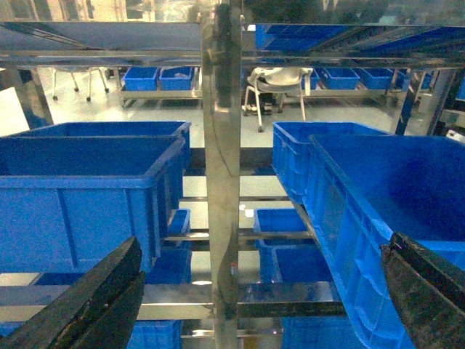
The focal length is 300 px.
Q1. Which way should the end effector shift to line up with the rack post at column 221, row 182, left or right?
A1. left

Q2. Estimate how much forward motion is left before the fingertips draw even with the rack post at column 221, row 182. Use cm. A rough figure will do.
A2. 21 centimetres

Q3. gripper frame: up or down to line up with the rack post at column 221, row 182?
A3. down

